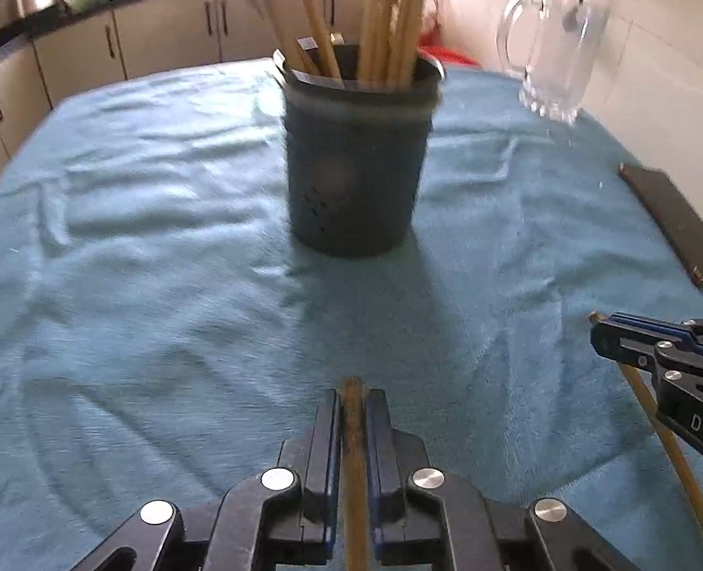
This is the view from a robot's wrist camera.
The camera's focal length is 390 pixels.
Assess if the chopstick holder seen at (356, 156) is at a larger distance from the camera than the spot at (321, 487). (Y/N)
Y
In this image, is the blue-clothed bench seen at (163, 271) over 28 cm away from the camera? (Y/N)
N
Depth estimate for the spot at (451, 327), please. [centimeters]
The distance from the camera to the spot at (451, 327) is 19.5 cm.
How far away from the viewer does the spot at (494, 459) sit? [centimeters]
The z-distance from the camera to the spot at (494, 459) is 15.0 cm.
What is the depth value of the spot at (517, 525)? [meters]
In this image, the depth of the spot at (517, 525) is roughly 0.062 m.
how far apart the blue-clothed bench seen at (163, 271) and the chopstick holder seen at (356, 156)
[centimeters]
From the blue-clothed bench seen at (163, 271) to the chopstick holder seen at (356, 156) it is 12.4 cm.
